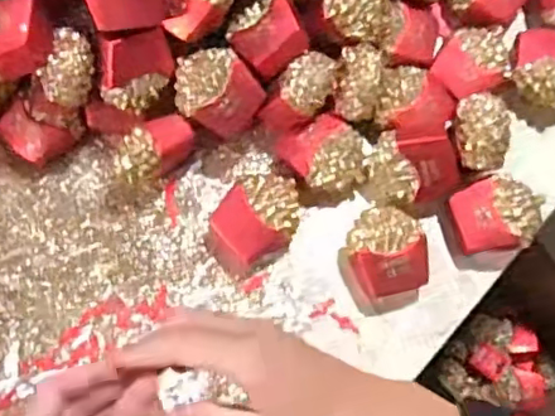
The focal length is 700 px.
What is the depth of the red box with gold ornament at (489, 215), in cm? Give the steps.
Opposite edges: (448, 213), (542, 213)
Actual size ≈ 8.8 cm
Apparent size = 542 - 448 = 94 px
Distance from the camera = focal length · actual size / apparent size = 700 · 8.8 / 94 = 65.5 cm
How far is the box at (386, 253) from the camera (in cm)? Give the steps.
Opposite edges: (376, 205), (376, 300)
Actual size ≈ 8.8 cm
Apparent size = 300 - 205 = 95 px
Distance from the camera = focal length · actual size / apparent size = 700 · 8.8 / 95 = 64.8 cm
